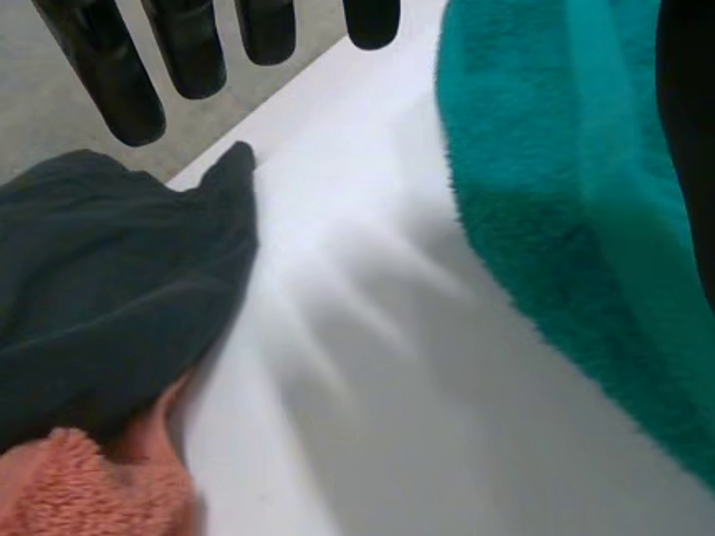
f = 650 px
1. Give the depth of the spot at (553, 15) relative to the camera.
0.269 m.
2. Give the depth of the spot at (325, 401) relative to the camera.
0.207 m.
3. Give the depth of the spot at (441, 240) relative to the camera.
0.233 m.
